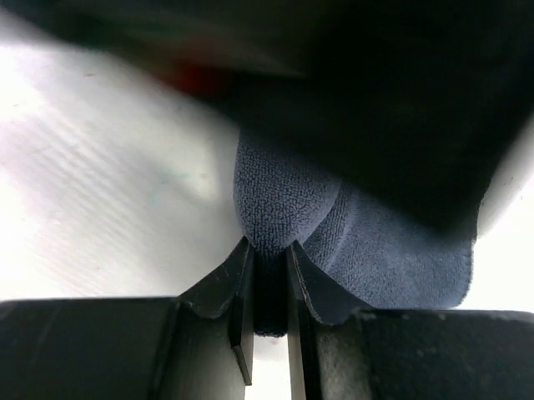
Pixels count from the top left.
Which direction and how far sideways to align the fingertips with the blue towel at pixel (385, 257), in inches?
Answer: 2.3 right
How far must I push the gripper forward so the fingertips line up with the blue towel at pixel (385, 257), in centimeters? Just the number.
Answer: 0.6
